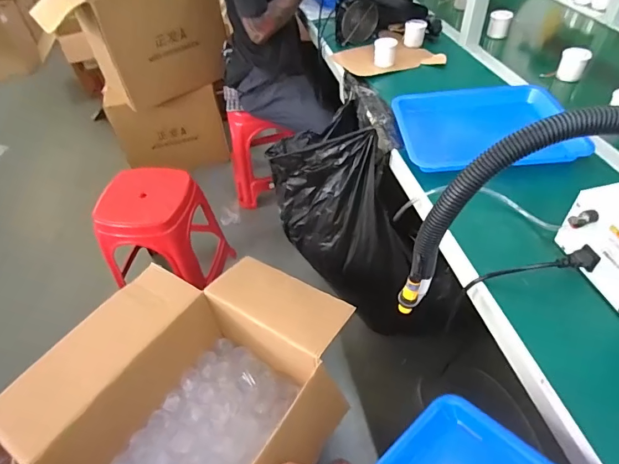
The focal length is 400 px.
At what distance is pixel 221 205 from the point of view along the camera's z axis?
2089mm

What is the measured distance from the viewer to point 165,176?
3.991 feet

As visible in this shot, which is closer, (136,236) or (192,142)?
(136,236)

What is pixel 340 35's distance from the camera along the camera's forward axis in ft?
3.77

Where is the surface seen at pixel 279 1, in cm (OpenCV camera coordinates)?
(-9.4, -69.9, 121.4)

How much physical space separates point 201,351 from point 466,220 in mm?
761

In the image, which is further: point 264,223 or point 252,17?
point 264,223

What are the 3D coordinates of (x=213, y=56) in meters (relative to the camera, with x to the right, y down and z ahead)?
(-0.416, -0.760, 1.716)

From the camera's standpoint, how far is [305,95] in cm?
146.0

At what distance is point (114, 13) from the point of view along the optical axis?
133.2 centimetres

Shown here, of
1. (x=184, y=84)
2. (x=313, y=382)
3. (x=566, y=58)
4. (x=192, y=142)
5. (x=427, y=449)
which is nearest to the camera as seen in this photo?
(x=427, y=449)

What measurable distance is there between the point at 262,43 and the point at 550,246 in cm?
108.6

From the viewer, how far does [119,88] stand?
5.301ft

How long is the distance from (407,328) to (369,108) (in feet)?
2.15

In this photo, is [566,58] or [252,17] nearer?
[566,58]

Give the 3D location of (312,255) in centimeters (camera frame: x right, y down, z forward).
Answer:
(0.6, 6.9, 117.4)

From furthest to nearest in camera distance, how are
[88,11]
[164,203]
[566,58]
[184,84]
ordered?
[184,84], [88,11], [164,203], [566,58]

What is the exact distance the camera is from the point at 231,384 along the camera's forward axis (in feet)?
3.53

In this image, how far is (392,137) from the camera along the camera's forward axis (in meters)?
0.85

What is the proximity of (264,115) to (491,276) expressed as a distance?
44.93 inches

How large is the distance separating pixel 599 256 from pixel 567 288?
6.4 centimetres

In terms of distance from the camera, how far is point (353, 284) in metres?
1.18

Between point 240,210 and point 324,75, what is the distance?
0.70 metres
